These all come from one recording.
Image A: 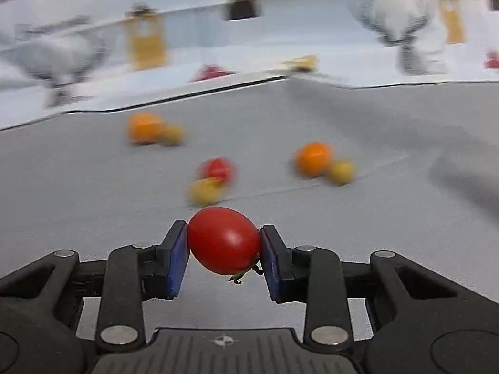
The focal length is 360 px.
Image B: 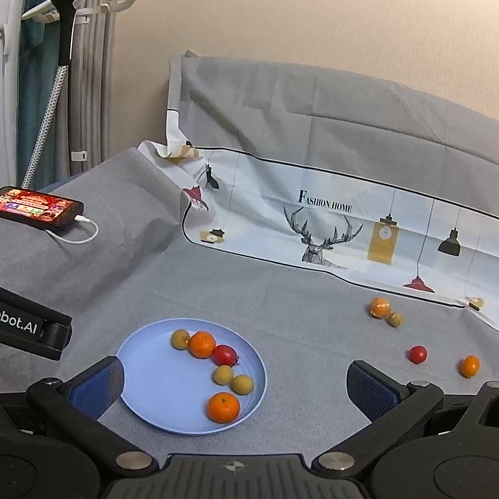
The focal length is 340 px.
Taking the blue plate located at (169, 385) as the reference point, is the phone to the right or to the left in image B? left
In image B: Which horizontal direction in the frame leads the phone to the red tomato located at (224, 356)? right
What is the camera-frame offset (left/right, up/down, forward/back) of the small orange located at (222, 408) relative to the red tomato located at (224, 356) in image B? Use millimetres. left by 1, down by 44, back by 81
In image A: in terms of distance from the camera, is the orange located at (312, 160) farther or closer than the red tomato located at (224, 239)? farther
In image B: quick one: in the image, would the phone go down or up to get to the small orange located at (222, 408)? down
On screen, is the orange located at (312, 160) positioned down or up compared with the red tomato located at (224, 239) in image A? up
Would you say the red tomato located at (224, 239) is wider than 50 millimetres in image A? No
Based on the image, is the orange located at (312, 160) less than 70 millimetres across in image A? Yes
